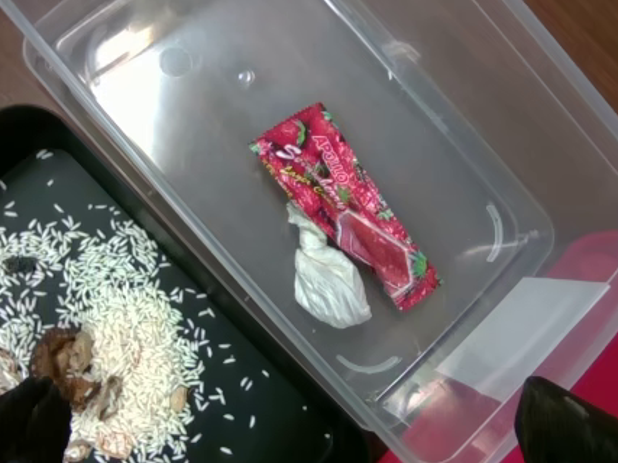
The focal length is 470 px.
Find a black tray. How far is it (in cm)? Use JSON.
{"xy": [303, 443], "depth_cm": 27.7}
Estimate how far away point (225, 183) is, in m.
0.29
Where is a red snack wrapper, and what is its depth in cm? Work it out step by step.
Location: (303, 149)
Edges: (283, 122), (421, 299)
Span in the image = sqrt((421 - 283)^2 + (299 - 122)^2) = 224 px
Real span: about 13.4 cm
Distance from the camera = focal length * real span / span in the image = 470 * 13.4 / 224 = 28.1 cm
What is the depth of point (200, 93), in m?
0.29
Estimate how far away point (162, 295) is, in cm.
27.2
